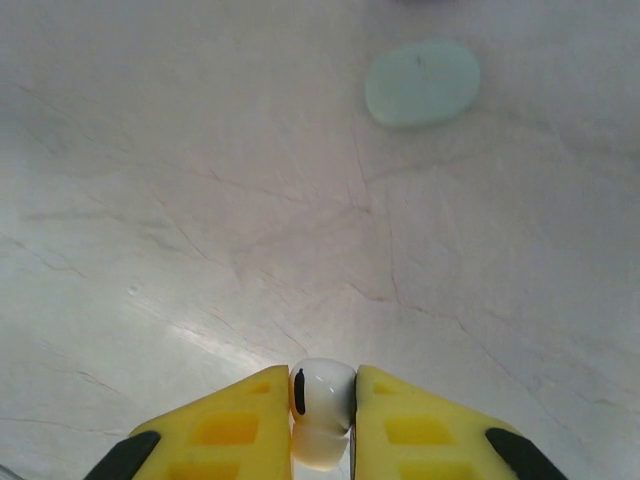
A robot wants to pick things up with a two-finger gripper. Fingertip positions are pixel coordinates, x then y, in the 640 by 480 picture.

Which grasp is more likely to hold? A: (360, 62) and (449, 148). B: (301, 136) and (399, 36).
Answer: A

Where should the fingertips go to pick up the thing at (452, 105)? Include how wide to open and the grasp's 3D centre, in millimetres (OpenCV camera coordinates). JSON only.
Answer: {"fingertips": [[415, 39], [417, 149]], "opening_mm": 62, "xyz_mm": [58, -83, 223]}

